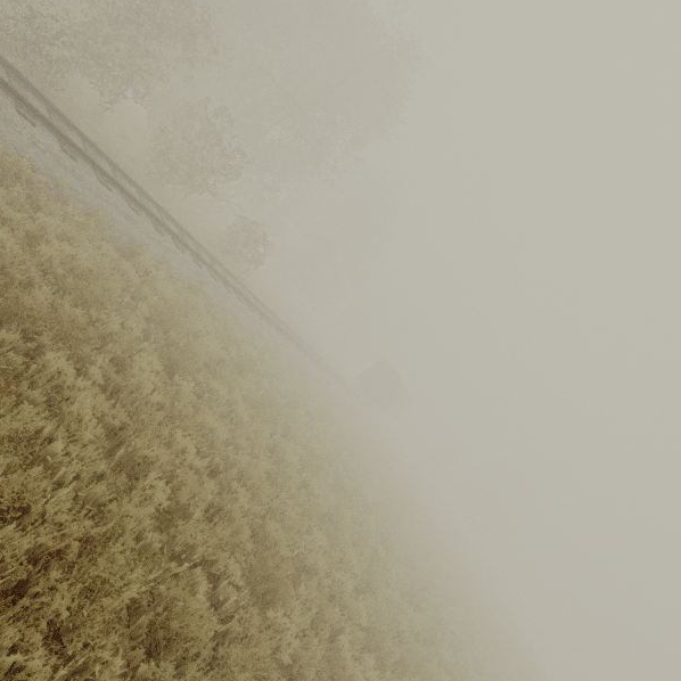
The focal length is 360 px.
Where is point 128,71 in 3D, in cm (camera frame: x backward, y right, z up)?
(-1342, -802, 1017)

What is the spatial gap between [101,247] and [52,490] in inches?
238

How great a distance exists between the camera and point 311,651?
555cm

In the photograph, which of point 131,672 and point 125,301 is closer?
point 131,672

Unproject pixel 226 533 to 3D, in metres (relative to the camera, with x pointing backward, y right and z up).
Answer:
(-5.22, -1.64, -2.75)

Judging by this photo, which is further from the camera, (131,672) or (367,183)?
(367,183)

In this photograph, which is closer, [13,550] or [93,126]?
[13,550]

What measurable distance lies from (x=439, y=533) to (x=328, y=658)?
2459 cm

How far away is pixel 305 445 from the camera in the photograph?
1283 centimetres

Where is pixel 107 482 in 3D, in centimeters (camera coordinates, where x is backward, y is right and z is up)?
(-419, -269, -163)

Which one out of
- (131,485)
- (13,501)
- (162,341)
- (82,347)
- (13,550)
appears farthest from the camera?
(162,341)

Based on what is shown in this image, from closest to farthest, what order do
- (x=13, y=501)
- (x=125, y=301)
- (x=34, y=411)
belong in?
(x=13, y=501)
(x=34, y=411)
(x=125, y=301)

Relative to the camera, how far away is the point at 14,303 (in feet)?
14.2

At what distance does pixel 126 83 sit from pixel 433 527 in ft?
99.2

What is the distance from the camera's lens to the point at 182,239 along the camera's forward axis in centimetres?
1221

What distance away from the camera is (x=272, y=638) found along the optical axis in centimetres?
486

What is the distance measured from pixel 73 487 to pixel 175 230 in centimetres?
1148

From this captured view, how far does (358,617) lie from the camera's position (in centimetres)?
739

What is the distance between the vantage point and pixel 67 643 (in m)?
2.94

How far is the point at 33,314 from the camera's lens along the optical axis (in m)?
4.77

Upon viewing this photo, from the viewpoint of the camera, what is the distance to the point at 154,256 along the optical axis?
393 inches
